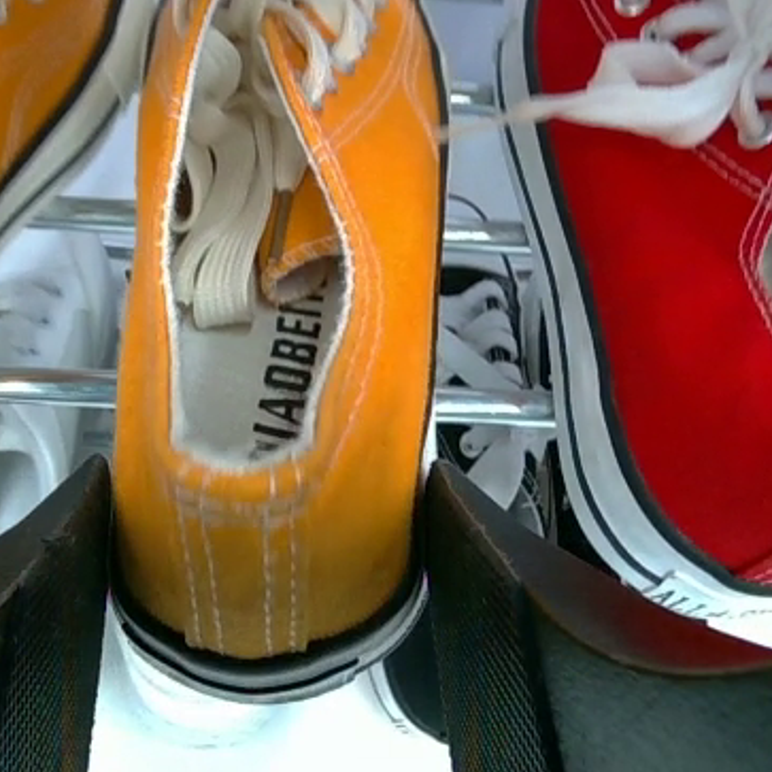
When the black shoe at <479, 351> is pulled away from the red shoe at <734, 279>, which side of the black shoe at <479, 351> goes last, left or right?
right
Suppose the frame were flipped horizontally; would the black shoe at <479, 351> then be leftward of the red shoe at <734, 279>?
no
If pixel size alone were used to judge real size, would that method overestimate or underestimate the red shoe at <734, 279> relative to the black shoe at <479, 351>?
overestimate
